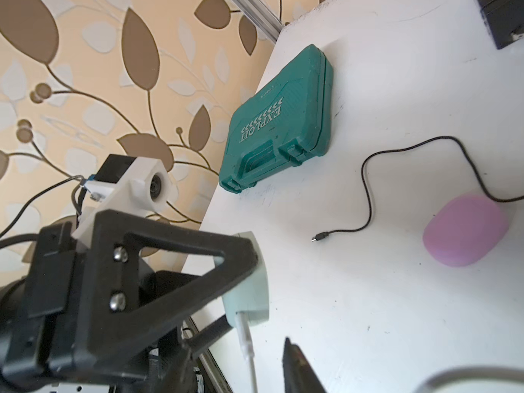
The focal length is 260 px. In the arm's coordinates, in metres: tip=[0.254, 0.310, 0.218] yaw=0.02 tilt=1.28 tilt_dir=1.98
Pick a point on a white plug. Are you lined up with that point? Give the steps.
White plug: pixel (244, 334)
Spot straight below the gripper: (447, 391)
Offset right in the image: about -0.023 m
Offset up in the image: about 0.016 m
Image right, in the arm's axes = (cos(yaw), sin(yaw)) = (cos(0.02), sin(0.02)) = (1.000, 0.020)
Image up, in the arm's axes = (-sin(yaw), cos(yaw)) = (-0.020, 1.000)
Move = offset right * image right + offset up * image up = -0.023 * (1.000, 0.020) + 0.016 * (-0.020, 1.000) = (-0.023, 0.016) m
New position = tip + move = (0.254, 0.310) + (-0.023, 0.016) = (0.231, 0.326) m
Length of the move = sqrt((-0.023)^2 + 0.016^2) = 0.028 m
Lined up (within 0.02 m)? 0.028 >= 0.02, so no
